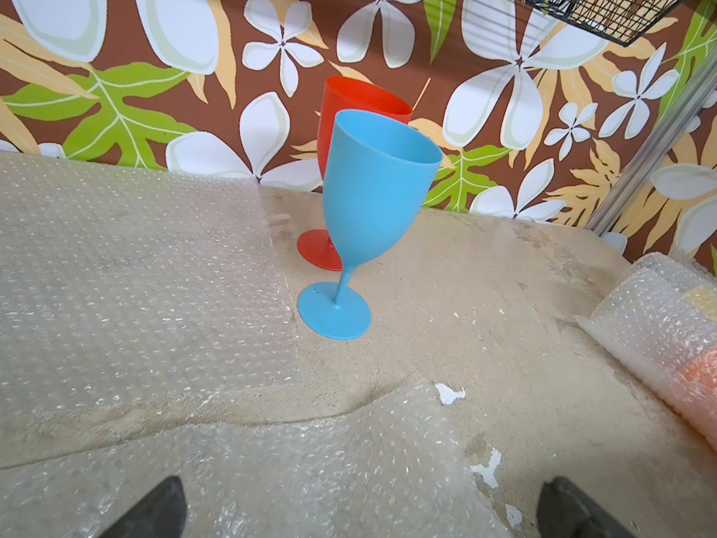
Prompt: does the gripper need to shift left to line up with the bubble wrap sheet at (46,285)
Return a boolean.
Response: true

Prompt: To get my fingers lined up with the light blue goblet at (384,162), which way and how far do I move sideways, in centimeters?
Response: right: 1.2 cm

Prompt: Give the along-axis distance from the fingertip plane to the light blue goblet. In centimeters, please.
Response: 17.9 cm

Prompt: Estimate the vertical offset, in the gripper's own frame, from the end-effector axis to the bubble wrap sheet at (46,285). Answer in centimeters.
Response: down: 3.7 cm

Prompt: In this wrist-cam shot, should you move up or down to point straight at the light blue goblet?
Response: up

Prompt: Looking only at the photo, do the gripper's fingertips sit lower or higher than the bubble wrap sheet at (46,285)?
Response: lower

